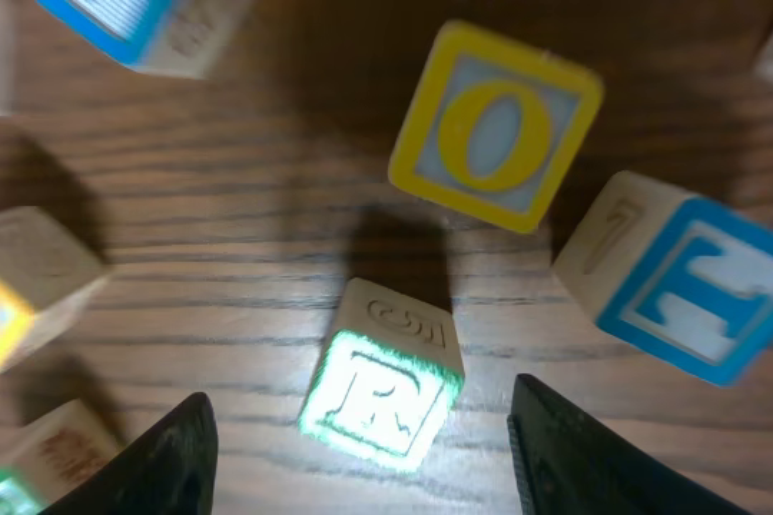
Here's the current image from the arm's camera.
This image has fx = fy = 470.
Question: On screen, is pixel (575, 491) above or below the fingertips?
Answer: Below.

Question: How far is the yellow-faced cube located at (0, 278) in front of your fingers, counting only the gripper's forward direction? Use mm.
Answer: 22mm.

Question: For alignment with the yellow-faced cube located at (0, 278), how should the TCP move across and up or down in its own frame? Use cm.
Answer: 8.1cm left and 2.2cm up.

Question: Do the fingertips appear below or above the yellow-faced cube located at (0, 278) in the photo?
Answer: Below.

